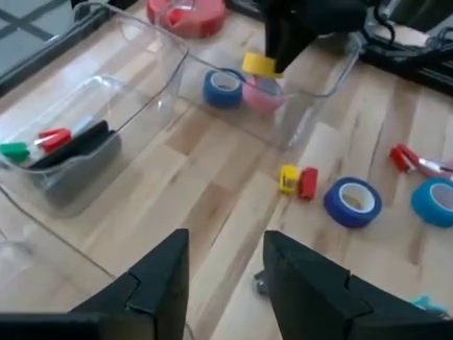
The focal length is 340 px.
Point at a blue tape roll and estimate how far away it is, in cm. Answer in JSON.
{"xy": [353, 201], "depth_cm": 42.8}
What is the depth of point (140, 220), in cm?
39.9
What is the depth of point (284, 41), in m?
0.417
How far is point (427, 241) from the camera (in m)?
0.425
